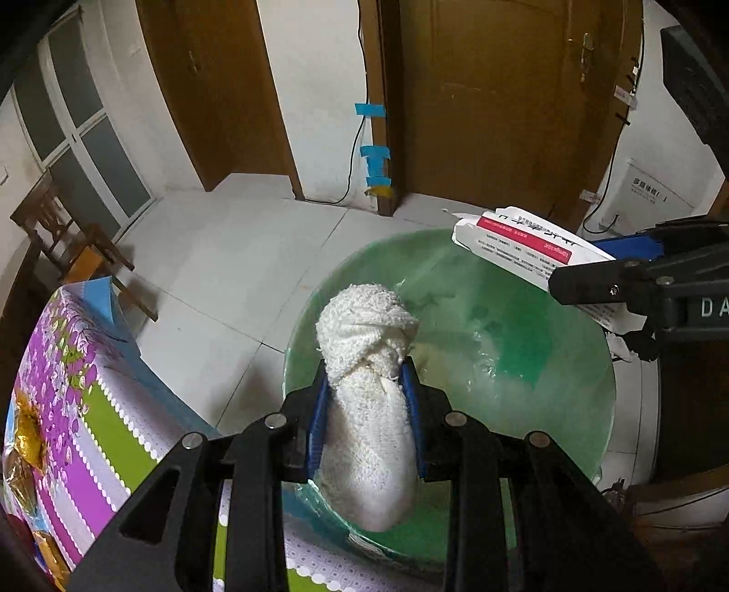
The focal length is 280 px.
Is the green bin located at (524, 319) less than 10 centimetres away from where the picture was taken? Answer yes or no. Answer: No.
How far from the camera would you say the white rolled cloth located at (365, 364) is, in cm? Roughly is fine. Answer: It's about 10 centimetres away.
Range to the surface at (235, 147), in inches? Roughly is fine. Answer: That's 61 inches.
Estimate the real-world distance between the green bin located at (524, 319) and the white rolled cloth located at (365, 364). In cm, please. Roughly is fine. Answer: Estimated: 22 centimetres.
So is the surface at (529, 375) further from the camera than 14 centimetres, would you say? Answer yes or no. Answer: Yes.
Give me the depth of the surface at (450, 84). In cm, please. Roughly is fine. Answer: Maybe 87 centimetres.
